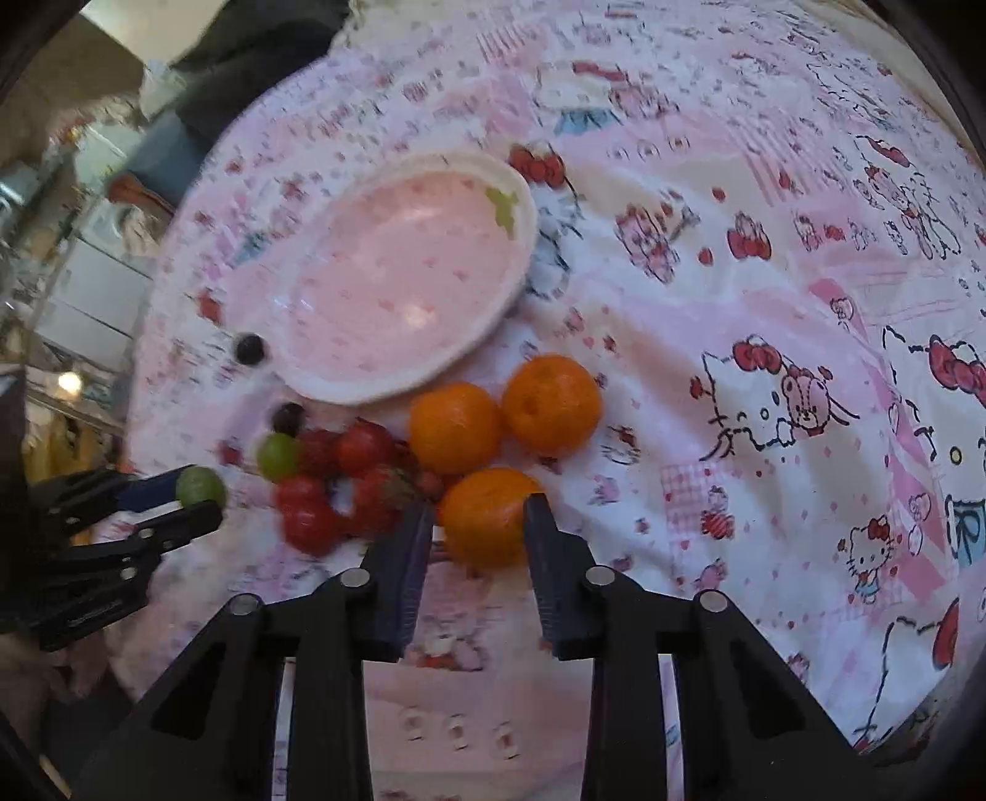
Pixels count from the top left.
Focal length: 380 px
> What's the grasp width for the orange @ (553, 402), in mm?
Best guess: 41 millimetres.
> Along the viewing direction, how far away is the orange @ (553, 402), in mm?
147 millimetres.
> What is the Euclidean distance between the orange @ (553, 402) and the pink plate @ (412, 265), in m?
Just about 0.152 metres.
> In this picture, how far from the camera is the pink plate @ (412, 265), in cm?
About 24.1 centimetres.
